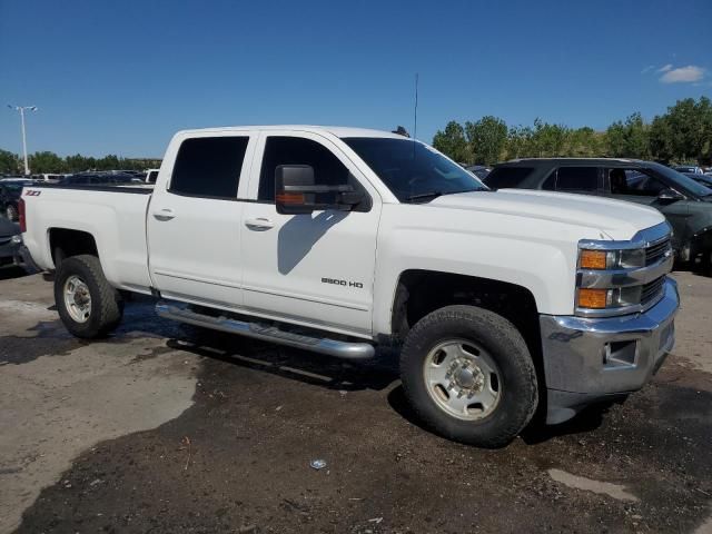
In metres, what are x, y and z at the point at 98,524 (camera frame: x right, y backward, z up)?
(-1.27, -2.94, -1.27)

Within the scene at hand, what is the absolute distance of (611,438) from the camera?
386cm

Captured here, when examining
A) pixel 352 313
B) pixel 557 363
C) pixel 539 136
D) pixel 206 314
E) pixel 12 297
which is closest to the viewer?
pixel 557 363

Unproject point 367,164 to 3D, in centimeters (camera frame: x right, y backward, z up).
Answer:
(8, -415, 72)

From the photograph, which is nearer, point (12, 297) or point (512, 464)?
point (512, 464)

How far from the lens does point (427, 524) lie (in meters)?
2.93

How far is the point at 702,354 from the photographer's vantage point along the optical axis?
5539mm

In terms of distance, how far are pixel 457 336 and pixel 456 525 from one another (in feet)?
3.62

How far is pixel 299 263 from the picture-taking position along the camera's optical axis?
424 cm

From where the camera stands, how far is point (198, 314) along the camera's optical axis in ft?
16.4

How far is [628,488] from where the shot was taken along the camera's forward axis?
325 cm

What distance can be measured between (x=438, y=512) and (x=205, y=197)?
10.1 feet

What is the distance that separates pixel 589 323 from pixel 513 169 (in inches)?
264

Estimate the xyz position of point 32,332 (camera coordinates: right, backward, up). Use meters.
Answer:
(-3.51, -6.45, -0.71)

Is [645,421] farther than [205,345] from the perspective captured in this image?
No

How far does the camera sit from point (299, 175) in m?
3.73

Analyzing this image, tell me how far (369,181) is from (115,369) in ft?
9.50

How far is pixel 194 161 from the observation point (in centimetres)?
505

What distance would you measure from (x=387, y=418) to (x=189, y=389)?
5.37ft

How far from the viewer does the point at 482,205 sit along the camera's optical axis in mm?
3738

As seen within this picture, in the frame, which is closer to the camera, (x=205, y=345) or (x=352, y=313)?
(x=352, y=313)

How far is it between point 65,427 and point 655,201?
8.51 m

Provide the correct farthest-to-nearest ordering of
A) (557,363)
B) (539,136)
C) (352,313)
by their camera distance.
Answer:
(539,136) > (352,313) > (557,363)
